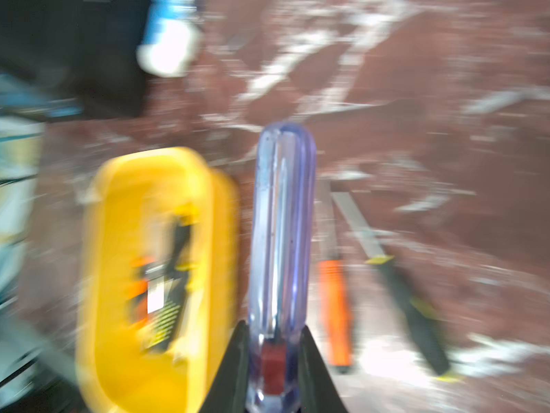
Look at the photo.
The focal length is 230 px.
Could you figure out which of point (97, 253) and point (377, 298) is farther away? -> point (97, 253)
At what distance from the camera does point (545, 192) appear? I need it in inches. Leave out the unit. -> 6.3
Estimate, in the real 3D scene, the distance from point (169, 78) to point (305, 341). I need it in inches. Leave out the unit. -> 14.8
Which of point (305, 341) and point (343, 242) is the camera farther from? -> point (343, 242)
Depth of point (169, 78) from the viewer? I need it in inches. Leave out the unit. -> 13.2
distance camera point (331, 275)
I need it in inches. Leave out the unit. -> 8.2
